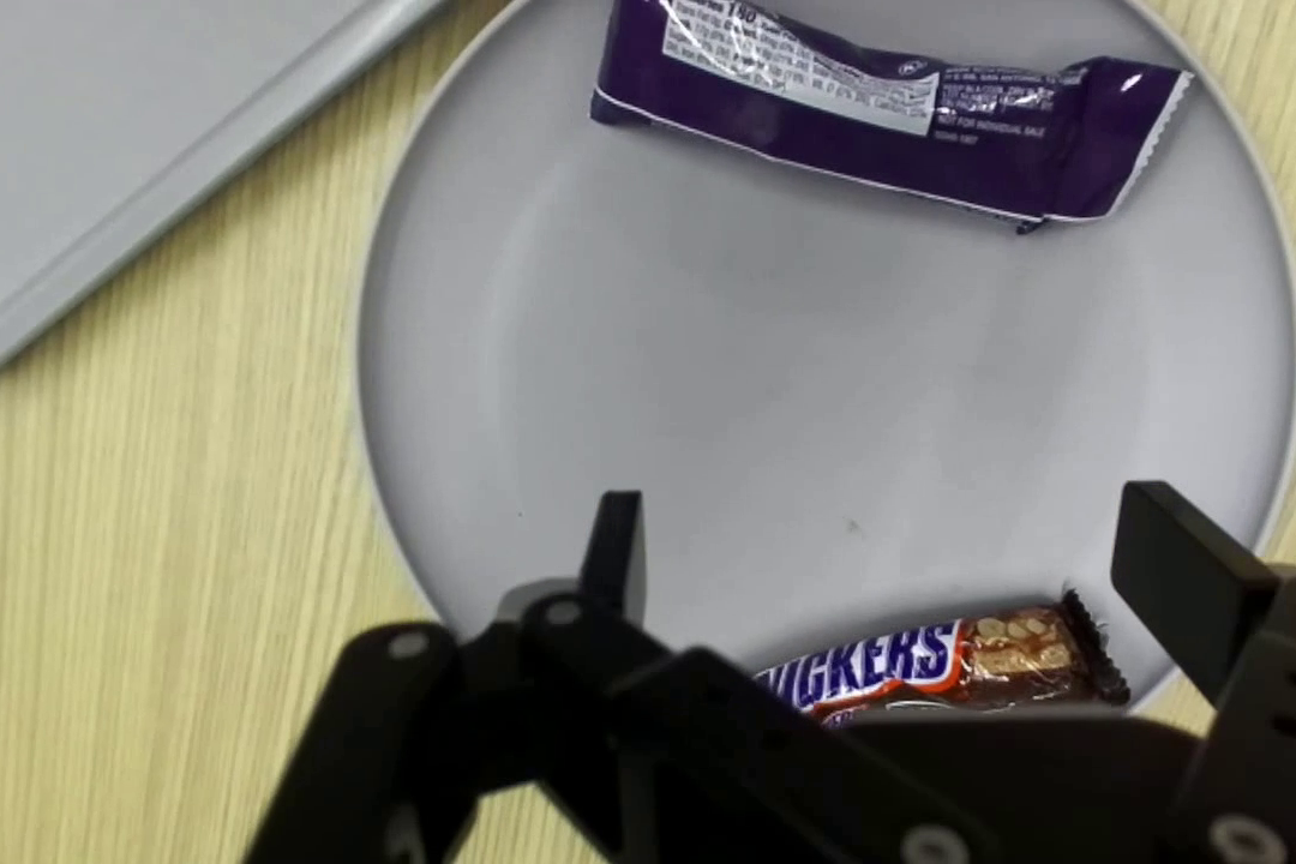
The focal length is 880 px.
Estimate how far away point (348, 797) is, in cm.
8.2
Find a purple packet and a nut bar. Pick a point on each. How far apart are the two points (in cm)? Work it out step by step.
Purple packet: at (1014, 142), depth ≈ 21.4 cm
Nut bar: at (1009, 658), depth ≈ 24.3 cm
Difference across the image ≈ 13.4 cm
Depth difference = 24.3 − 21.4 = 2.9 cm
Straight-line distance = √(difference across the image² + depth difference²) = √(13.4² + 2.9²) = 13.7 cm
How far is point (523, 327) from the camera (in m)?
0.266
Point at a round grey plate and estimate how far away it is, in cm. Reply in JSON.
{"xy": [881, 382], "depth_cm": 25.6}
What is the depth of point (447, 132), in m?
0.249
